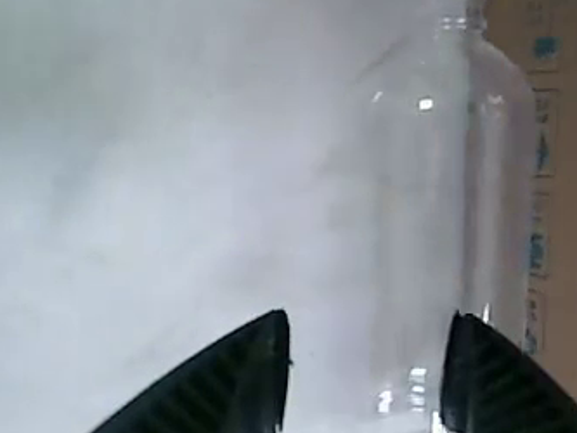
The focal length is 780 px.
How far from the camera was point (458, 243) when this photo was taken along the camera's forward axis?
0.680 ft

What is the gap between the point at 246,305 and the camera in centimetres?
19.0

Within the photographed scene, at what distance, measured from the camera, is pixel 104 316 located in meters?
0.180

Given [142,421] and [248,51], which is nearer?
[142,421]

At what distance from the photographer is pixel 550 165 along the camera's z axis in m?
0.177

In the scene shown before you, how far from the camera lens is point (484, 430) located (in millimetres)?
104

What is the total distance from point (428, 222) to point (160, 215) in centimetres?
7.0

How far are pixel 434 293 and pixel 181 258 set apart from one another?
0.225ft

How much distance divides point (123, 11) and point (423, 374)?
0.387 feet

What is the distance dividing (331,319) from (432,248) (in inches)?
1.32

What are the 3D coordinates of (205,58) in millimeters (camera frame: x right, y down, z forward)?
(-19, -36, 183)

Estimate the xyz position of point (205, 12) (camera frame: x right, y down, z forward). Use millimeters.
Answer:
(-19, -46, 182)

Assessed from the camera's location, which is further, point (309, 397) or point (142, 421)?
point (309, 397)

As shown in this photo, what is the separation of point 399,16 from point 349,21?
0.014 meters

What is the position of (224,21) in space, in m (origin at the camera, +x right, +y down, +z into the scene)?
(-0.015, -0.045, 0.184)

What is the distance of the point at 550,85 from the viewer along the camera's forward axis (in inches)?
6.95

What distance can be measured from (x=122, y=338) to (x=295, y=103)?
0.069m

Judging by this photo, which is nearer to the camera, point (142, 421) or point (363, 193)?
point (142, 421)

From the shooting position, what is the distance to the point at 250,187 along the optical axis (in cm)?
18.8

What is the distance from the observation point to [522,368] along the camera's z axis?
117 mm

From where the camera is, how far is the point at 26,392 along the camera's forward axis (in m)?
0.176
